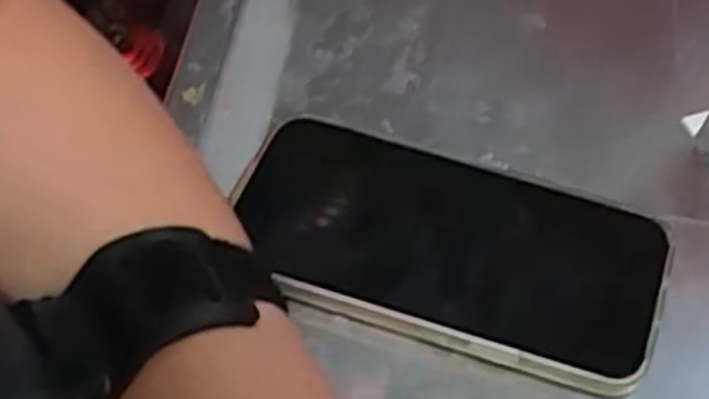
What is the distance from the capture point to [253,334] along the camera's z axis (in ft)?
0.78

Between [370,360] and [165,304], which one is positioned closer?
[165,304]

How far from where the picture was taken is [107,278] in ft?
0.79

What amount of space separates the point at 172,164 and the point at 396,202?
88 millimetres

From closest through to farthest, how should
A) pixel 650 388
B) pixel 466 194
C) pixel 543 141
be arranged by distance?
1. pixel 650 388
2. pixel 466 194
3. pixel 543 141

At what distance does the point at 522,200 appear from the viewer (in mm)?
334

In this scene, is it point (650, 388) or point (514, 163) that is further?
point (514, 163)

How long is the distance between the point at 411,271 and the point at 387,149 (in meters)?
0.06

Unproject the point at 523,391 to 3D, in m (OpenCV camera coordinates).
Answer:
(0.058, 0.066, 0.301)

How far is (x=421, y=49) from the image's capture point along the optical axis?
0.40m

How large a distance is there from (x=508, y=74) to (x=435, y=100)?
0.135ft

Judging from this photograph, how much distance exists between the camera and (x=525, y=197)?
0.34 metres

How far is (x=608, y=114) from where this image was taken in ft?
1.25

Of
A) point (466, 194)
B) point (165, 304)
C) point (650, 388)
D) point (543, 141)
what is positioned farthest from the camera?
point (543, 141)

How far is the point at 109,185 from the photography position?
278 mm

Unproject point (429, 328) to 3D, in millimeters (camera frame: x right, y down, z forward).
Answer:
(25, 44, 302)

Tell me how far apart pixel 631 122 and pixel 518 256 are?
0.10 metres

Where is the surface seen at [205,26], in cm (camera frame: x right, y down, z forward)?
(-6.3, -7.4, 40.0)

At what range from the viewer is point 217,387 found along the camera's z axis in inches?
8.79

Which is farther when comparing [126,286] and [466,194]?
[466,194]

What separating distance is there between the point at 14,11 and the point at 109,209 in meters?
0.08

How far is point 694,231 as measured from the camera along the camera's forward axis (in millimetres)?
342

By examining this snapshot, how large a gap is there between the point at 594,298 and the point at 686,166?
89mm
